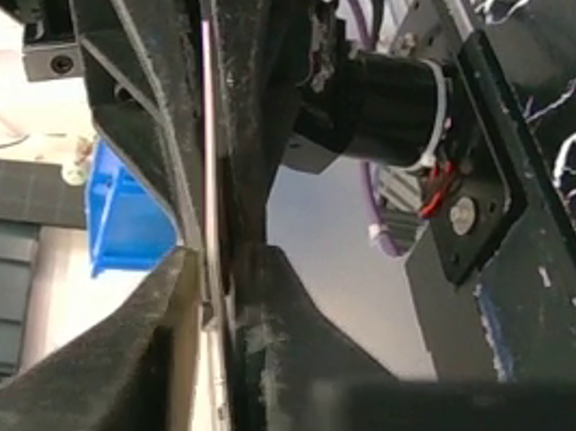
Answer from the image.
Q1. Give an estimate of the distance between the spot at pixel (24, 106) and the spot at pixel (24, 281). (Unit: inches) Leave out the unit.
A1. 91.8

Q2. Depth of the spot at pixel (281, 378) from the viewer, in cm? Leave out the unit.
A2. 8.6

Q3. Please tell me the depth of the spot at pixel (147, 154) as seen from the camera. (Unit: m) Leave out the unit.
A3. 0.204

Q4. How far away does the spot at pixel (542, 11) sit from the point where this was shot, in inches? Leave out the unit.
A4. 16.2

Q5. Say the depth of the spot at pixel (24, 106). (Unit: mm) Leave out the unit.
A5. 446

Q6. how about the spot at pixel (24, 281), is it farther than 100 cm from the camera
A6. yes

